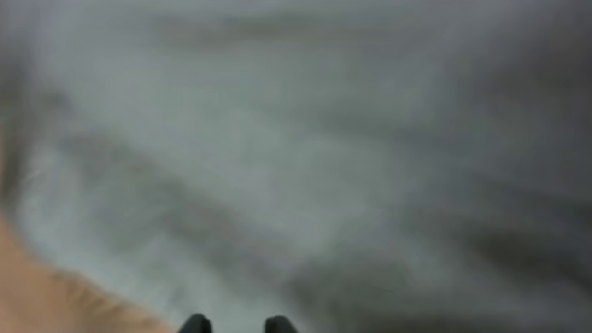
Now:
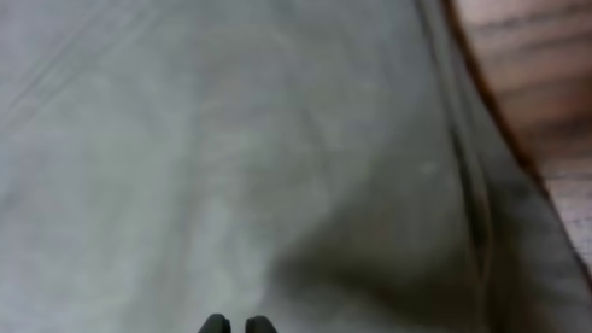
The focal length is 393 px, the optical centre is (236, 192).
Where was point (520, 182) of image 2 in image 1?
out of view
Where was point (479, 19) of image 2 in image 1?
out of view
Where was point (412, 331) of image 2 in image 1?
out of view
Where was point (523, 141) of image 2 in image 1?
out of view
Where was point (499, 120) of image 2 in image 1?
out of view
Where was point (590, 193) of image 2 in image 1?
out of view
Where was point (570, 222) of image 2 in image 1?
out of view
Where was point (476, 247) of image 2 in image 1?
out of view
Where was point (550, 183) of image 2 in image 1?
out of view
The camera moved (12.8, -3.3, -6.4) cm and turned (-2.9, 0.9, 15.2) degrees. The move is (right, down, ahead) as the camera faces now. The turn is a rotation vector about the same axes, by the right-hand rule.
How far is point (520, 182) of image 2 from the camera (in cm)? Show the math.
Same point in image 1: out of view, so can't triangulate
Estimated depth ≈ 8.5 cm
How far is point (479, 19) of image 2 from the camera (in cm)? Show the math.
Same point in image 1: out of view, so can't triangulate
Estimated depth ≈ 7.5 cm
